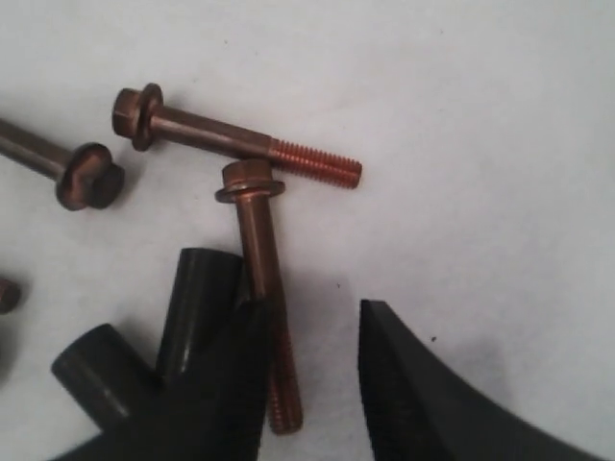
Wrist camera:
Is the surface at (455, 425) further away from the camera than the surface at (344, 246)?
no
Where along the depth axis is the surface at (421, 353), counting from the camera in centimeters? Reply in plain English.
The distance from the camera to the surface at (421, 353) is 8.9 centimeters.
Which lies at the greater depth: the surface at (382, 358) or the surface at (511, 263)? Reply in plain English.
Seen from the camera, of the surface at (382, 358) and the surface at (511, 263) the further one is the surface at (511, 263).
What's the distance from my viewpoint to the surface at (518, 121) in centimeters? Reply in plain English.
The distance between the lens and the surface at (518, 121) is 15.4 centimeters.
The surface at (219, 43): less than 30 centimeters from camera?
yes
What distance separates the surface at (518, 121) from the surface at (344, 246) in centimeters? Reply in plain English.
The Euclidean distance from the surface at (518, 121) to the surface at (344, 246) measures 7.0 centimeters.
